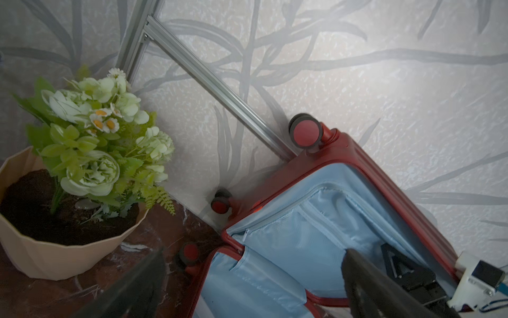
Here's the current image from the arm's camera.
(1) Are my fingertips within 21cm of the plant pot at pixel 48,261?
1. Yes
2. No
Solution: 2
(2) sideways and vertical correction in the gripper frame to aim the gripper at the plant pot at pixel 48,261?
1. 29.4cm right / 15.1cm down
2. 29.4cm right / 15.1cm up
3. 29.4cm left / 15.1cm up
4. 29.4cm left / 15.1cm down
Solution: 4
